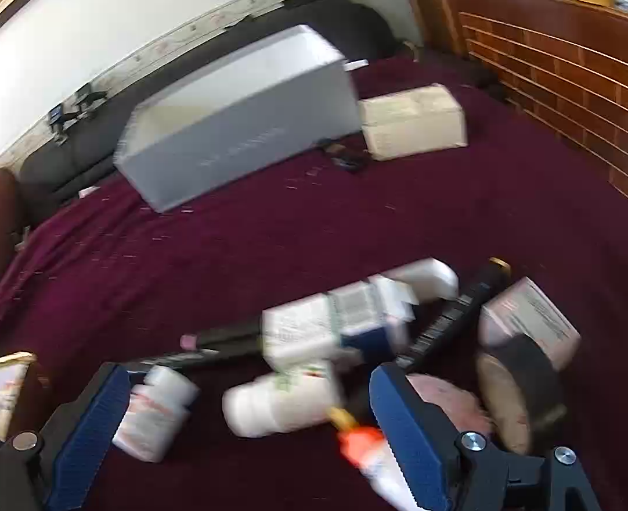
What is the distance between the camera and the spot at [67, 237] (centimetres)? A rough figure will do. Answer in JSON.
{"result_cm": 50}

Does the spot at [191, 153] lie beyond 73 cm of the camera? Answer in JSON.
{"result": false}

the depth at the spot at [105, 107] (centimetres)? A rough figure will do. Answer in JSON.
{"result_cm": 126}

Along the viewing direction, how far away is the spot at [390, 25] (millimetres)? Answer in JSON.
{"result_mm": 1448}

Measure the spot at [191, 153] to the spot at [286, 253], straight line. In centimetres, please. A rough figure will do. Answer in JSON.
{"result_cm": 18}

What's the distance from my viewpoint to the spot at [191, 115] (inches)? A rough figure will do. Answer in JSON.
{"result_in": 20}

